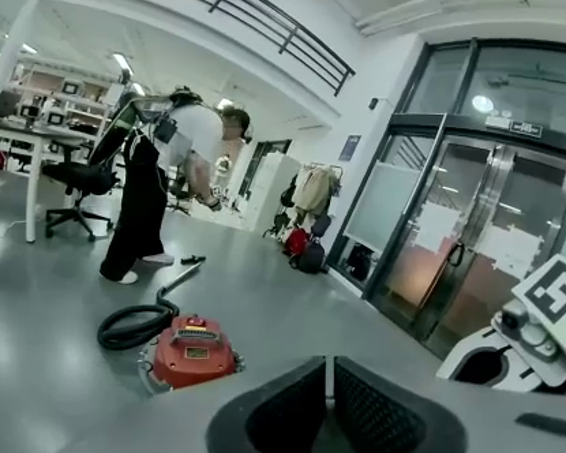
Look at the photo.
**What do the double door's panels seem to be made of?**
They seem to be made of glass.

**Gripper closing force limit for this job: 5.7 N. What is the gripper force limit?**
The gripper closing force limit is 5.7 N.

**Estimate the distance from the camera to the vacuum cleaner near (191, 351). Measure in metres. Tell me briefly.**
Looks like 0.50m.

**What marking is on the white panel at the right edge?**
It has a black square marker pattern, like a fiducial tag.

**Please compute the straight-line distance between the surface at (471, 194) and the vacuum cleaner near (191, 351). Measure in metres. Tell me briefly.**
Straight line: 2.67m.

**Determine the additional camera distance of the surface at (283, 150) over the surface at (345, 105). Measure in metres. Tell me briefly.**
Close to 2.12m.

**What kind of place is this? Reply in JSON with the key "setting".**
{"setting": "indoor workspace"}

